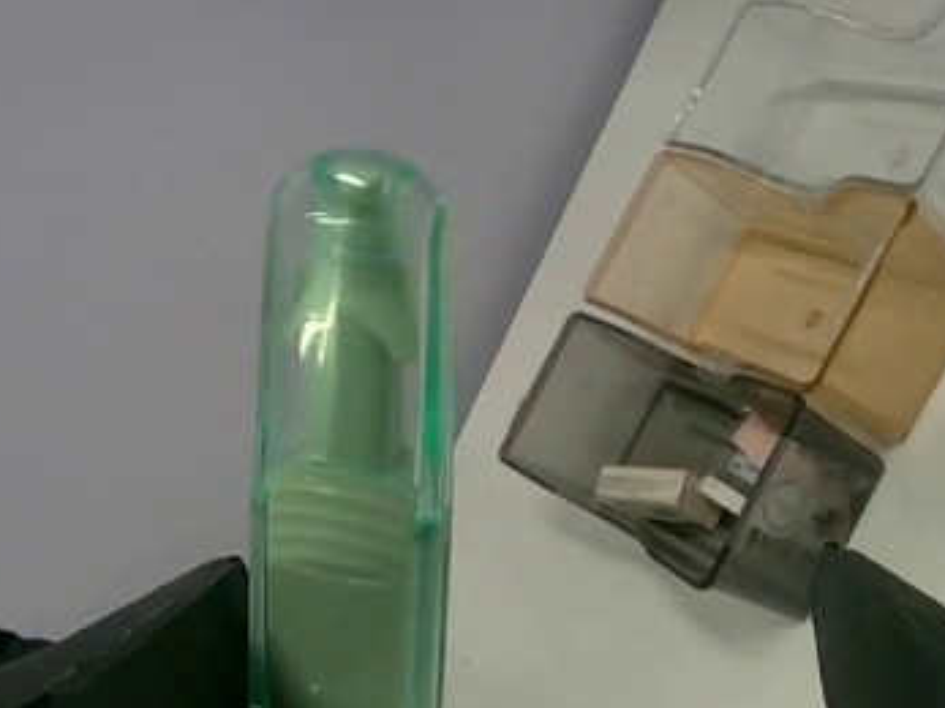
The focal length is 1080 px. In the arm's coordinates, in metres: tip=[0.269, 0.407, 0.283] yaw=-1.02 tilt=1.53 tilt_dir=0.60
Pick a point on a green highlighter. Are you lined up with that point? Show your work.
Green highlighter: at (352, 464)
Where the gripper would land if lowered vertically: (534, 579)
Gap right in the image ≈ 0.004 m
Gap up in the image ≈ 0.001 m
Image right, in the arm's axes = (cos(yaw), sin(yaw)) = (cos(-1.02), sin(-1.02)) = (0.523, -0.852)
Image up, in the arm's axes = (-sin(yaw), cos(yaw)) = (0.852, 0.523)
Move = gap right * image right + gap up * image up = 0.004 * (0.523, -0.852) + 0.001 * (0.852, 0.523) = (0.003, -0.003) m
New position = tip + move = (0.269, 0.407) + (0.003, -0.003) = (0.272, 0.404) m
Distance to move = sqrt(0.003^2 + (-0.003)^2) = 0.004 m
Lined up (within 0.02 m)? 0.004 < 0.02, so yes
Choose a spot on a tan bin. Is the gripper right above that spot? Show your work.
Tan bin: at (785, 298)
Where the gripper would land if lowered vertically: (534, 579)
Gap right in the image ≈ -0.094 m (measured in the arm's xy plane; from this camera angle, the point appears right of the landing spot)
Gap up in the image ≈ 0.276 m
Image right, in the arm's axes = (cos(yaw), sin(yaw)) = (cos(-1.02), sin(-1.02)) = (0.523, -0.852)
Image up, in the arm's axes = (-sin(yaw), cos(yaw)) = (0.852, 0.523)
Move = gap right * image right + gap up * image up = -0.094 * (0.523, -0.852) + 0.276 * (0.852, 0.523) = (0.186, 0.224) m
New position = tip + move = (0.269, 0.407) + (0.186, 0.224) = (0.455, 0.631) m
Distance to move = sqrt(0.186^2 + 0.224^2) = 0.291 m
Lined up (within 0.02 m)? 0.291 >= 0.02, so no
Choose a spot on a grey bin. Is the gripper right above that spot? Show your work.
Grey bin: at (690, 477)
Where the gripper would land if lowered vertically: (534, 579)
Gap right in the image ≈ -0.141 m (measured in the arm's xy plane; from this camera angle, the point appears right of the landing spot)
Gap up in the image ≈ 0.187 m
Image right, in the arm's axes = (cos(yaw), sin(yaw)) = (cos(-1.02), sin(-1.02)) = (0.523, -0.852)
Image up, in the arm's axes = (-sin(yaw), cos(yaw)) = (0.852, 0.523)
Move = gap right * image right + gap up * image up = -0.141 * (0.523, -0.852) + 0.187 * (0.852, 0.523) = (0.086, 0.218) m
New position = tip + move = (0.269, 0.407) + (0.086, 0.218) = (0.355, 0.625) m
Distance to move = sqrt(0.086^2 + 0.218^2) = 0.234 m
Lined up (within 0.02 m)? 0.234 >= 0.02, so no
